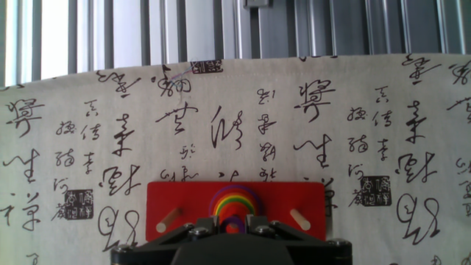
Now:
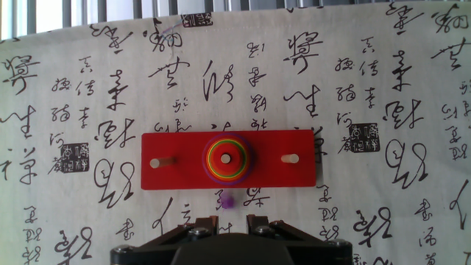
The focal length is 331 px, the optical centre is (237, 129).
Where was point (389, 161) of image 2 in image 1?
[400, 216]
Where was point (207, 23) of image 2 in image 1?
[217, 70]
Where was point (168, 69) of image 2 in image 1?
[175, 114]
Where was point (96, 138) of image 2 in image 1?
[100, 185]
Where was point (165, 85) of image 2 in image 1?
[172, 131]
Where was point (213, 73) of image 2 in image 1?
[222, 120]
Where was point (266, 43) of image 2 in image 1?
[277, 90]
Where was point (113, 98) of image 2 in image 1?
[119, 143]
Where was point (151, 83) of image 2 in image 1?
[158, 128]
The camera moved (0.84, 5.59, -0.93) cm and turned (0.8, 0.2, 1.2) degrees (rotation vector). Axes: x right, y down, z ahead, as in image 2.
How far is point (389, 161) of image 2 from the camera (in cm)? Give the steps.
Match in image 1: (400, 216)
Lens distortion: small
Without the rotation = (400, 216) rotated by (-0.8, -0.2, -1.2) degrees = (401, 217)
Shift in y = 217 - 161 = 56 px
Pixels from centre = 217 - 129 = 88 px
Depth = (focal length × move down - pixels from centre × move ahead) / shift = (331 × 5.59 - 88 × (-0.93)) / 56 = (1850.29 - (-81.84)) / 56 = 1932.13 / 56 = 34.5 cm
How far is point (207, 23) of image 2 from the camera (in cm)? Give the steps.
Match in image 1: (217, 70)
Lens distortion: small
Without the rotation = (217, 70) rotated by (-0.8, -0.2, -1.2) degrees = (215, 75)
Shift in y = 75 - 23 = 52 px
Pixels from centre = 75 - 129 = -54 px
Depth = (focal length × move down - pixels from centre × move ahead) / shift = (331 × 5.59 - (-54) × (-0.93)) / 52 = (1850.29 - 50.22) / 52 = 1800.07 / 52 = 34.6 cm
